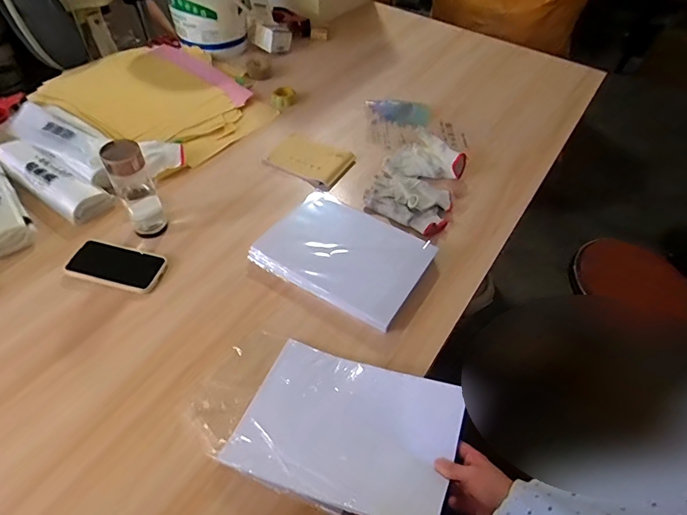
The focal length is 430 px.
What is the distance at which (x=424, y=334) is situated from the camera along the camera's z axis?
74.4 centimetres

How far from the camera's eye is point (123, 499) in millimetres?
542

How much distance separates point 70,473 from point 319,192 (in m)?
0.640

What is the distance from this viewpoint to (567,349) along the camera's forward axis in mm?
1734

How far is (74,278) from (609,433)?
2051 millimetres

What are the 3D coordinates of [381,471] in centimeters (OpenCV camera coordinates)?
(4.7, 26.7, 53.2)

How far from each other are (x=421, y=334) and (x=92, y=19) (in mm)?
1315

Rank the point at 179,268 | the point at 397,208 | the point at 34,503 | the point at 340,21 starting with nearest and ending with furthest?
the point at 34,503
the point at 179,268
the point at 397,208
the point at 340,21

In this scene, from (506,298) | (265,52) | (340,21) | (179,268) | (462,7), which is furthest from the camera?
(462,7)

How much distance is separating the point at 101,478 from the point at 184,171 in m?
0.640

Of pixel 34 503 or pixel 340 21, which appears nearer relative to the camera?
pixel 34 503

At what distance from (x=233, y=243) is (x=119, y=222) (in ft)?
0.752

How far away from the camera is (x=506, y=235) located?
2.962 feet

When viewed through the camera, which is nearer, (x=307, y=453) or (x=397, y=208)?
(x=307, y=453)

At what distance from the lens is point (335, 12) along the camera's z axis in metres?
1.510

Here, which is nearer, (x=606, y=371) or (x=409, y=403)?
(x=409, y=403)

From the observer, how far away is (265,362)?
678 millimetres

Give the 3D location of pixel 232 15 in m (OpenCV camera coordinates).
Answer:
(-0.330, -0.718, 1.268)

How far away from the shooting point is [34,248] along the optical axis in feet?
2.648

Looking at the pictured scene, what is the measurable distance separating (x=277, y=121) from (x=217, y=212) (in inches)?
15.11

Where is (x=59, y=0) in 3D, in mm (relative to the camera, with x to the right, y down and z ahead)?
(-767, -696, 1155)

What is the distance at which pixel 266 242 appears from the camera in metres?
0.822

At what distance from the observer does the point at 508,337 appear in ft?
5.801
